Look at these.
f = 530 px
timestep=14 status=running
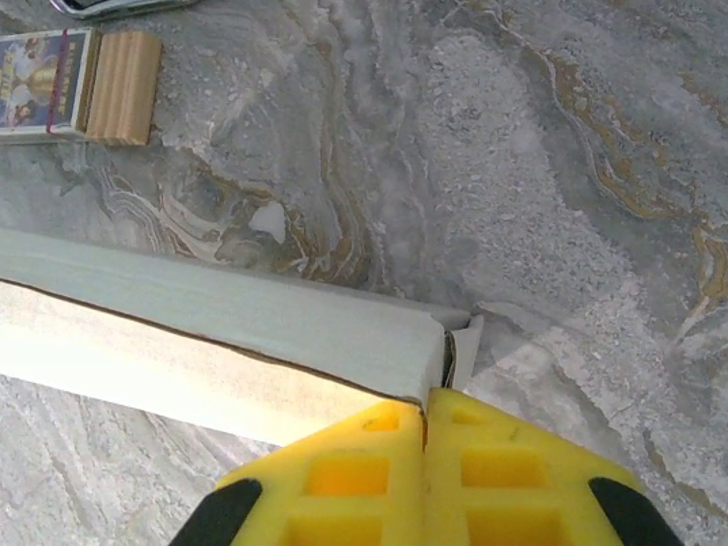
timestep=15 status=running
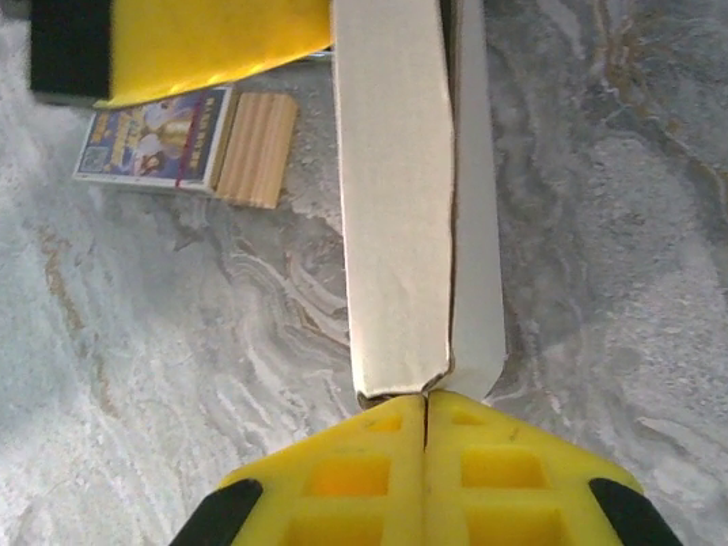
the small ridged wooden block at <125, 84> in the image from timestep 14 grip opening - 32 millimetres
